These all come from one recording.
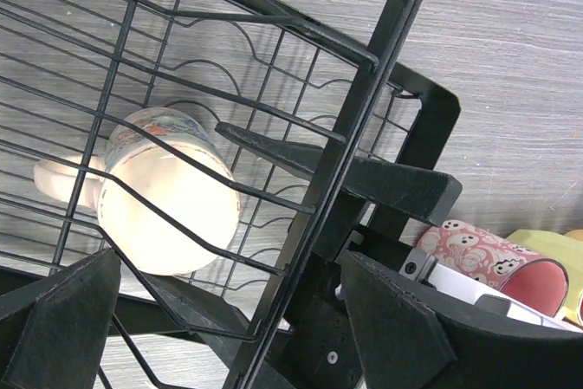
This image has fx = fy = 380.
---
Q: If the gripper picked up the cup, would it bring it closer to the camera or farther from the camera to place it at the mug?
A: closer
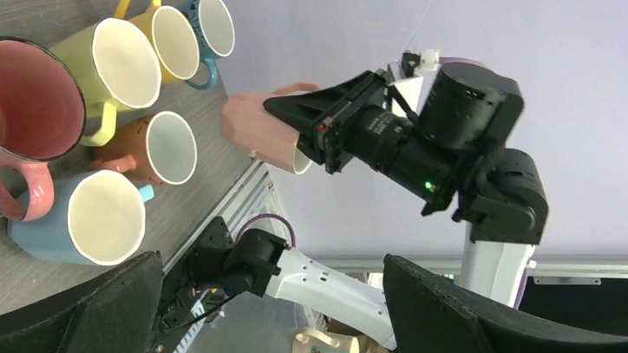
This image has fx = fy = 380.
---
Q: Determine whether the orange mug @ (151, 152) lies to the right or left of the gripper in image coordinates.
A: left
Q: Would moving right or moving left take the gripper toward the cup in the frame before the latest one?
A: right
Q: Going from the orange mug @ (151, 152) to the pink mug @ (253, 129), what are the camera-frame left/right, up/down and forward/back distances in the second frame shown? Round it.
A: 12 cm right, then 3 cm up, then 0 cm forward
